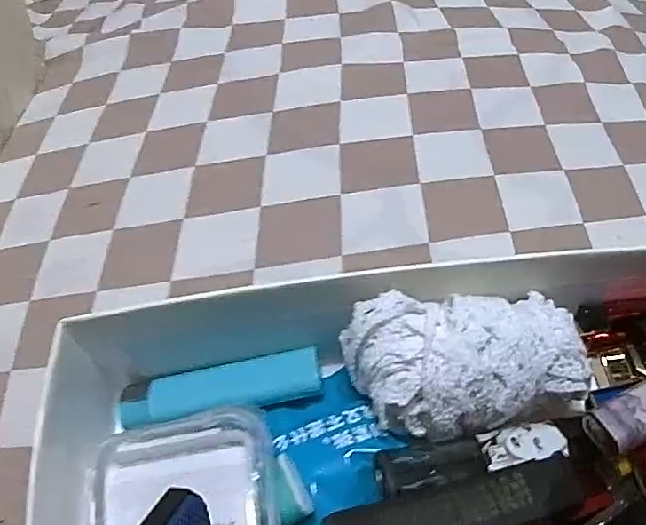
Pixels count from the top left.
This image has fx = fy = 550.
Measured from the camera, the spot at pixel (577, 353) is 16.7 centimetres away.
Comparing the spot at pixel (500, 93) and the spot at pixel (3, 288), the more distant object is the spot at pixel (500, 93).
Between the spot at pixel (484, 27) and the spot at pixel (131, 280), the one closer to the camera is the spot at pixel (131, 280).
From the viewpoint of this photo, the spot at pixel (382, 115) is 30.2 centimetres away.
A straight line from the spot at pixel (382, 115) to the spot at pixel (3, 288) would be 22.7 centimetres long.
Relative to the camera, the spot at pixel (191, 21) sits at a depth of 39.0 centimetres.
